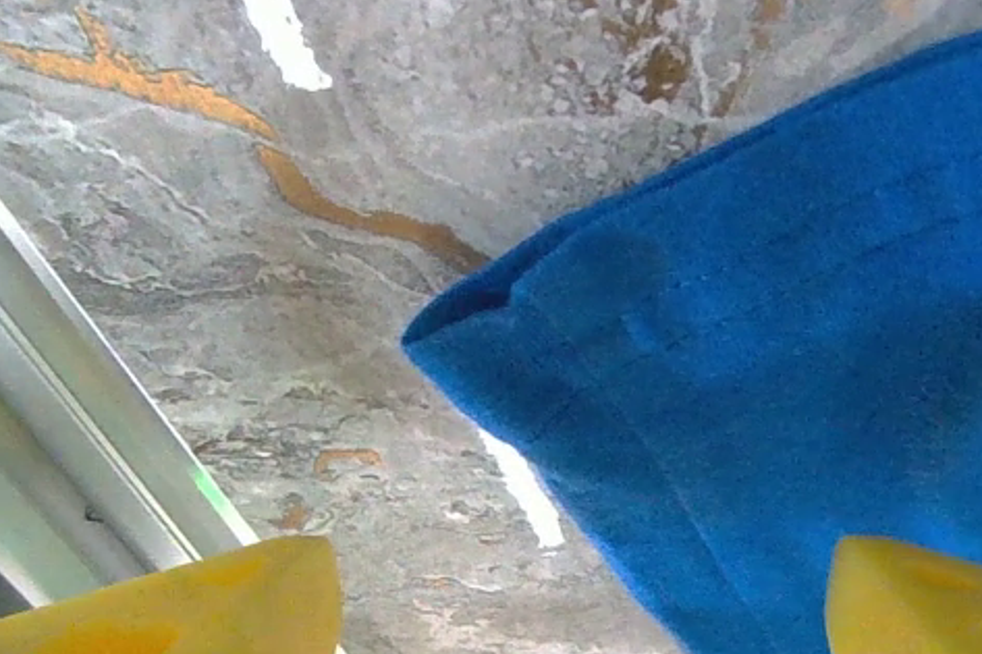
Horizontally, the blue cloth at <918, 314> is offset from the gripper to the right.
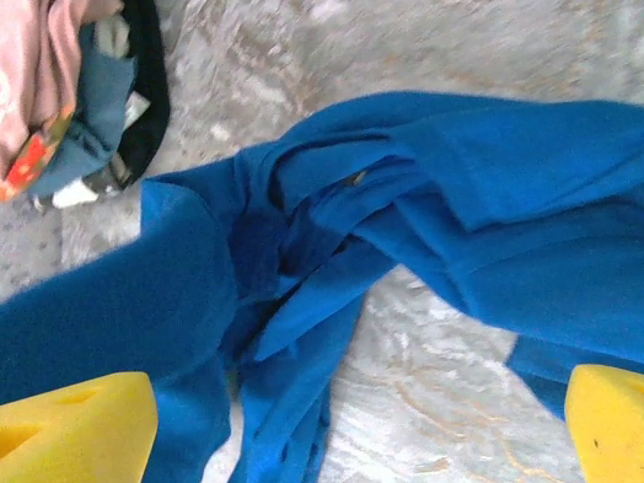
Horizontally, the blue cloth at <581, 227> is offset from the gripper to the right.
